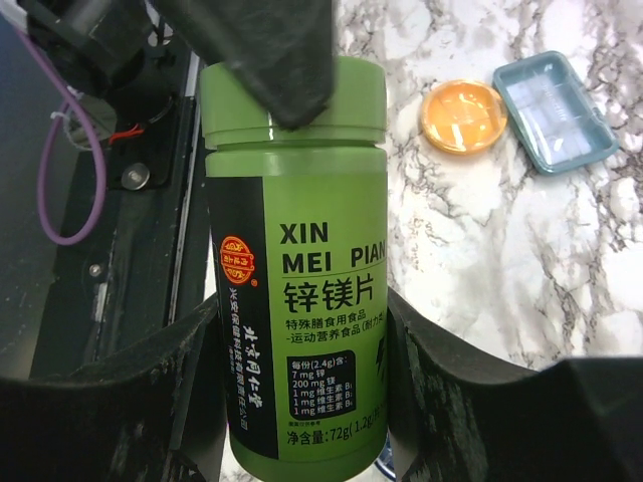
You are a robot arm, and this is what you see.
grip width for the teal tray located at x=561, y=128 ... 0.068 m
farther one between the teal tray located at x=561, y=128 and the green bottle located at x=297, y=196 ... the teal tray
